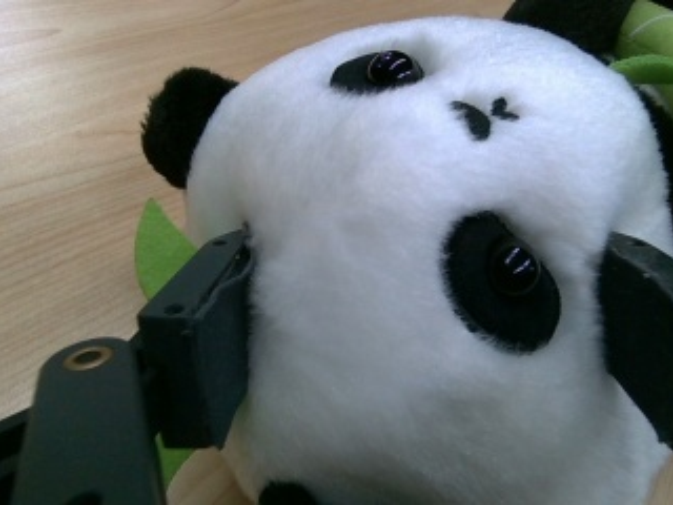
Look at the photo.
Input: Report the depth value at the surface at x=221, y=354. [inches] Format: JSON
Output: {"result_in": 2.9}
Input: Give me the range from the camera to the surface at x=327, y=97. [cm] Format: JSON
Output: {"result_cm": 8.8}
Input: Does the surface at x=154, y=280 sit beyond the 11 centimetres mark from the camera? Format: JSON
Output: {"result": true}
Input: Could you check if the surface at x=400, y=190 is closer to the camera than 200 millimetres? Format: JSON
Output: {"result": true}
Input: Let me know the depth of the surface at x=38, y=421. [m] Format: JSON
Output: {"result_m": 0.056}
